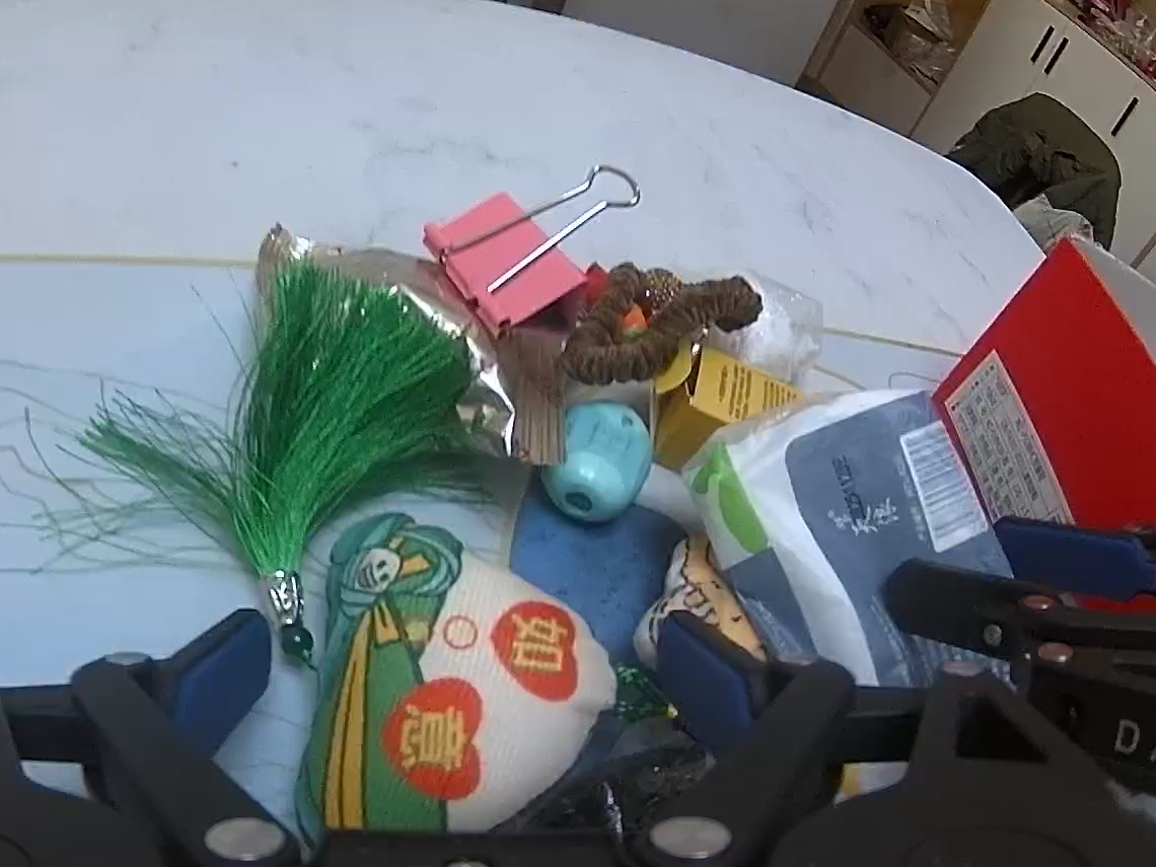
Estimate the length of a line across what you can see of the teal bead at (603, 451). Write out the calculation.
Real size ≈ 3.8 cm
Endpoints: (574, 520), (624, 404)
Size in the image = √((624 − 574)² + (520 − 404)²) = 126 px
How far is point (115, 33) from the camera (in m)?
0.330
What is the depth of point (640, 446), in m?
0.215
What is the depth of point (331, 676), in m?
0.149
